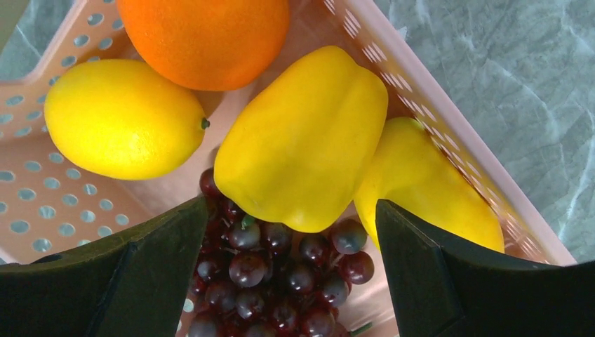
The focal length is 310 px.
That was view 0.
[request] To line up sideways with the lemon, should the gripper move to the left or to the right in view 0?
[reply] left
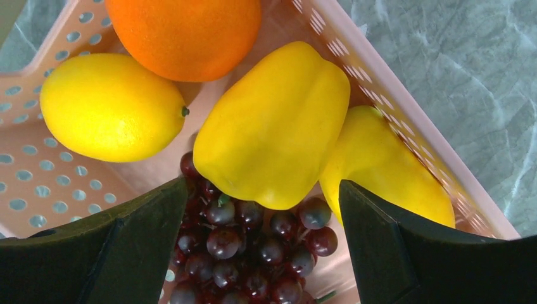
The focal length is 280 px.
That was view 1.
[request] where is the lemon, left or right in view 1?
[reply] left
